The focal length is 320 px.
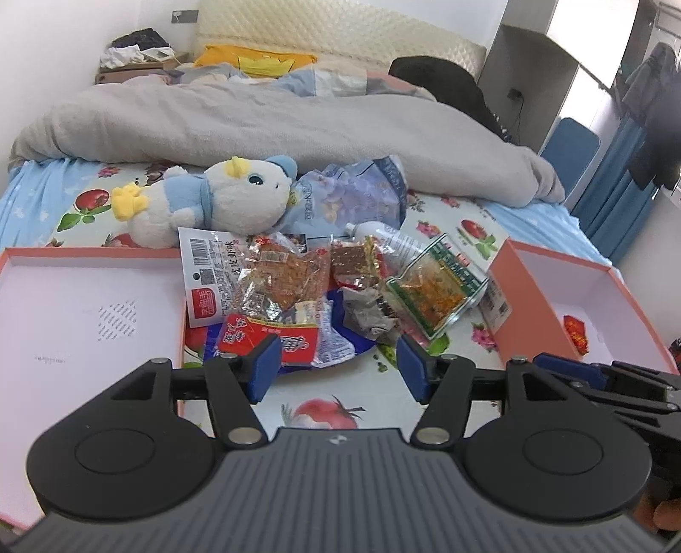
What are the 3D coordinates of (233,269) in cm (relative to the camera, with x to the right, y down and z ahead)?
(-12.5, 0.4, 36.3)

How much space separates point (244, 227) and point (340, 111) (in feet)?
1.863

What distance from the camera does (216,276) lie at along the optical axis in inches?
13.44

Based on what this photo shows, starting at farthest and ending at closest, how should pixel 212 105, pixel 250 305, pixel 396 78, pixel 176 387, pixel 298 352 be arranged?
pixel 396 78 > pixel 212 105 > pixel 250 305 > pixel 298 352 > pixel 176 387

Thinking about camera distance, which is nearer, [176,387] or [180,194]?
[176,387]

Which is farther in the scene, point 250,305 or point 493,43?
point 493,43

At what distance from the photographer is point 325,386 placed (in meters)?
0.314

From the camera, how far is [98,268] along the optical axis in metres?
0.328

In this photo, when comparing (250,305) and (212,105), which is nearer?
(250,305)

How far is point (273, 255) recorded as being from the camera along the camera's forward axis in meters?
0.376

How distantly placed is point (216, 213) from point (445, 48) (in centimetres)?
197.1

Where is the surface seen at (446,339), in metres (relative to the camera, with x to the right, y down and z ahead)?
(0.144, 0.099, 0.406)

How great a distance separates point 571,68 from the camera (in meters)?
1.294

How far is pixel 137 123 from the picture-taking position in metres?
0.478

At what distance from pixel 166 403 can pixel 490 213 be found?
2.657ft

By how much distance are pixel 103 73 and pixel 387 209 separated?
1.699m

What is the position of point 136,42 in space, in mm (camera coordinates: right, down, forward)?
(-1125, -1244, 1150)

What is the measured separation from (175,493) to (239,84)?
91.1 cm

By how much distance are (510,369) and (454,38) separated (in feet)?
7.158

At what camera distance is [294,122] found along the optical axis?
2.168 ft

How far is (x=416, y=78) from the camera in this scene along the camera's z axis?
3.690 feet

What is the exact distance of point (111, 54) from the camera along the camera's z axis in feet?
3.440

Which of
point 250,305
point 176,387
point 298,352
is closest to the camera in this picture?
point 176,387
